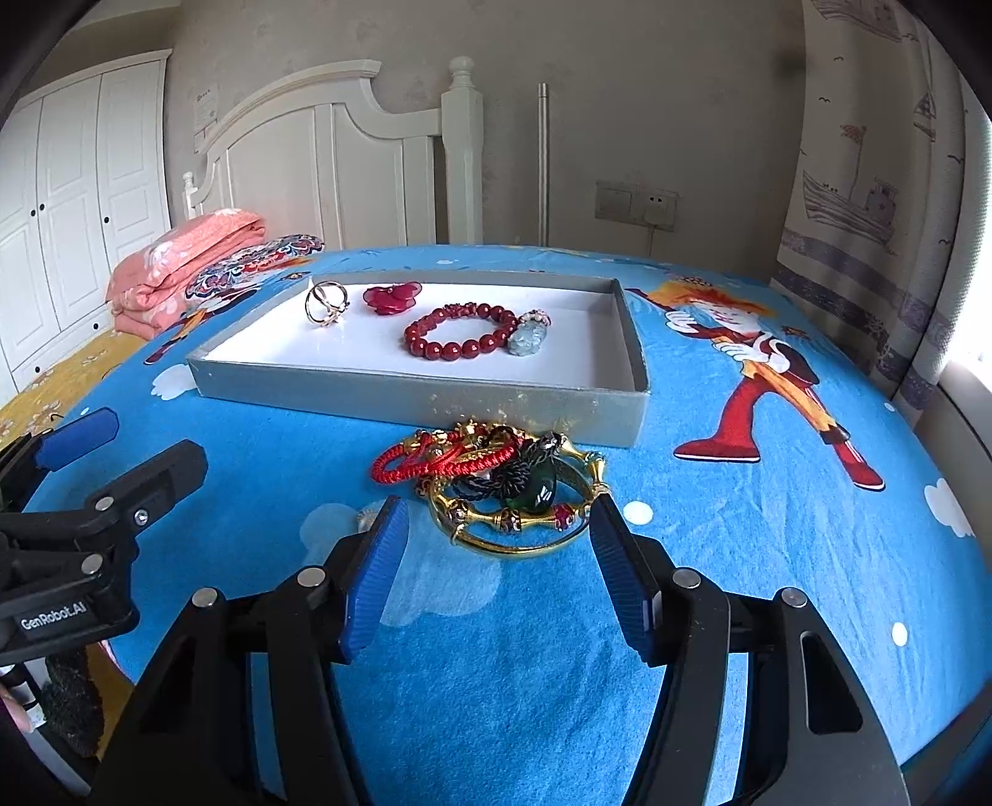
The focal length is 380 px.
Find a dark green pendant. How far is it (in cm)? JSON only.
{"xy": [535, 499], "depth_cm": 13.9}
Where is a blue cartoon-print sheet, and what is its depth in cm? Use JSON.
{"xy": [497, 684], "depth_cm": 9.2}
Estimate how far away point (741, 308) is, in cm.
35.2
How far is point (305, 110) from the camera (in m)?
0.750
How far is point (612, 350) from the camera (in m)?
0.244
